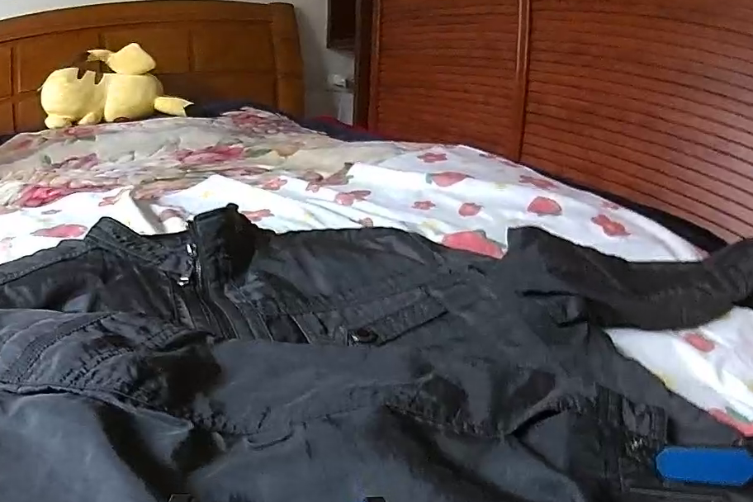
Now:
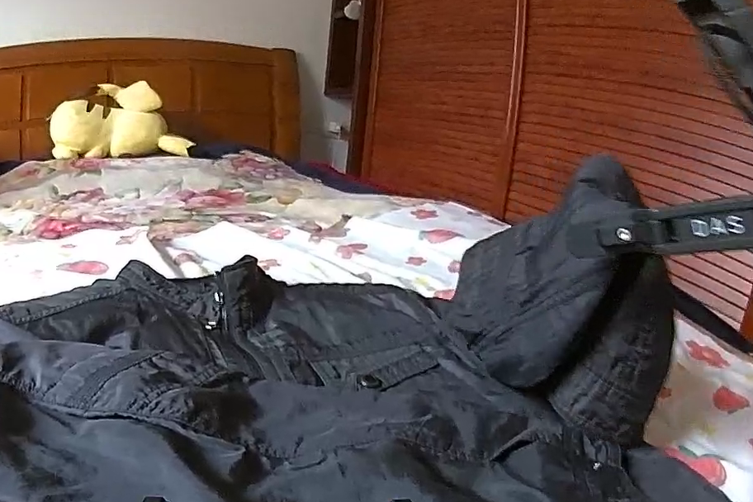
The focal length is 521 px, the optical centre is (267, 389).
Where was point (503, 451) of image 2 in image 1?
[522, 423]
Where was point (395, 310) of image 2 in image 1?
[396, 253]
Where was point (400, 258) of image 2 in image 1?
[406, 202]
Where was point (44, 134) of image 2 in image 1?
[37, 105]
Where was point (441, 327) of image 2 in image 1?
[451, 267]
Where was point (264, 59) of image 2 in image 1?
[262, 15]
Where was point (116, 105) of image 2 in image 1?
[109, 70]
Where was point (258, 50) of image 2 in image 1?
[254, 6]
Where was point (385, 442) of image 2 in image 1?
[369, 410]
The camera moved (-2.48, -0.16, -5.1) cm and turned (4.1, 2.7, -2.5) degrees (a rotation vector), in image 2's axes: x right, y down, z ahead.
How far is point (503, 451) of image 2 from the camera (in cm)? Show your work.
In image 1: (522, 423)
Lens distortion: too large to triangulate
Depth ≈ 24.5 cm
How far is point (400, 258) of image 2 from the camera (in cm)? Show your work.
In image 1: (406, 202)
Lens distortion: too large to triangulate
Depth ≈ 63.2 cm
